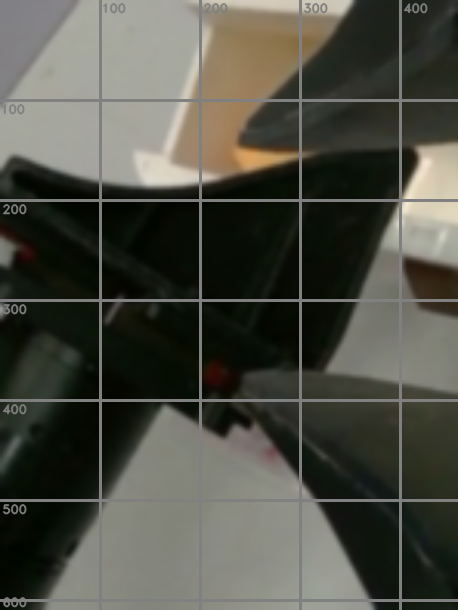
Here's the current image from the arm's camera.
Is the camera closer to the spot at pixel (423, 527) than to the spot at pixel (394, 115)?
Yes.
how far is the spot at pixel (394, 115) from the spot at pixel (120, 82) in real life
63.5 centimetres.
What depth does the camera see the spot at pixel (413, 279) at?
34.6 centimetres.
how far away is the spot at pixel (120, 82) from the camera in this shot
71.4 centimetres.
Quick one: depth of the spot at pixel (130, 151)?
69.3 centimetres.
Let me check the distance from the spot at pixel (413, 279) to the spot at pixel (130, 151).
38.9 centimetres.
